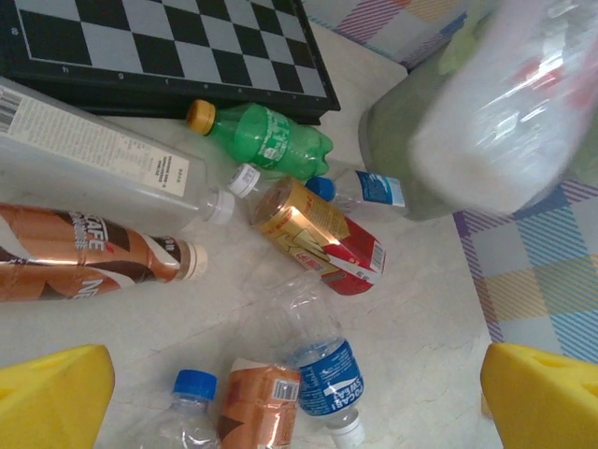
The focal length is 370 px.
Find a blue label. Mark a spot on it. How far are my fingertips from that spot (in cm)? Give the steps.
Where the fingertips would meet: at (296, 364), depth: about 9.3 cm
Blue label: at (331, 381), depth: about 31.2 cm
Forward = object depth - fingertip depth = 31.2 - 9.3 = 21.9 cm
Right of the fingertips: about 3.1 cm
Down from the fingertips: about 9.7 cm
Total distance = sqrt(forward^2 + right^2 + down^2) = sqrt(21.9^2 + 3.1^2 + 9.7^2) = 24.2 cm
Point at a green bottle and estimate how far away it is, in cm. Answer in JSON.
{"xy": [256, 135], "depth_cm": 35.3}
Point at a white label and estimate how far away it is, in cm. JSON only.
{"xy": [35, 123], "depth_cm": 22.8}
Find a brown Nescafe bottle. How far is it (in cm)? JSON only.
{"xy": [59, 254], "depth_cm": 21.3}
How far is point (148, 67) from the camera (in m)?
0.31
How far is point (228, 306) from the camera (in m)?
0.34
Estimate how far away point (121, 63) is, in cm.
29.9
